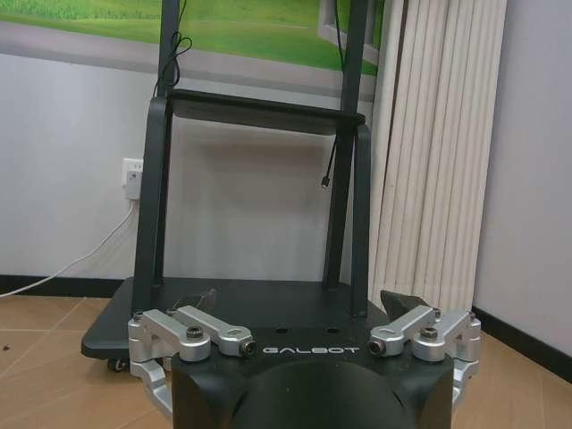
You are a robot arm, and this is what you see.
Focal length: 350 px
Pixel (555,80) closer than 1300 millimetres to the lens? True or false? True
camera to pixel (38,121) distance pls 995 millimetres
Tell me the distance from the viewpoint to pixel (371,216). 1052 millimetres
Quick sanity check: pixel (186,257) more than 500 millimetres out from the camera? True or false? True
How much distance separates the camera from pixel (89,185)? 1039 millimetres
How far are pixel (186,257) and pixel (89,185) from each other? 357 millimetres
